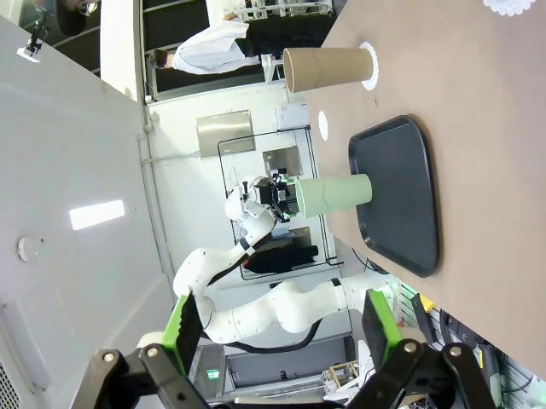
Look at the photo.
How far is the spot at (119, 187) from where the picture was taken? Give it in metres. 3.135 metres
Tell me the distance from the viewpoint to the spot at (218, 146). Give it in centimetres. 419.3 centimetres
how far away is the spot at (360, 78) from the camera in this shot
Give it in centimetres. 54.1 centimetres
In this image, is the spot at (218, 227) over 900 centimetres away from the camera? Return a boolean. false
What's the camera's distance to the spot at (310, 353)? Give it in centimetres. 457.3 centimetres
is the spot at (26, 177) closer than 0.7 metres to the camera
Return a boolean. false
